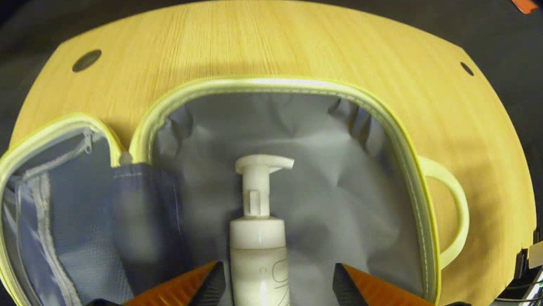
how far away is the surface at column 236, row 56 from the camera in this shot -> 0.294 metres.
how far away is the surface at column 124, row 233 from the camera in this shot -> 0.132 metres.
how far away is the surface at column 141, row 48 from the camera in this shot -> 0.282 metres.
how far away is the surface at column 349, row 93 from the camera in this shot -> 0.212 metres.
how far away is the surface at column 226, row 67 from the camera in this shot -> 0.283 metres.
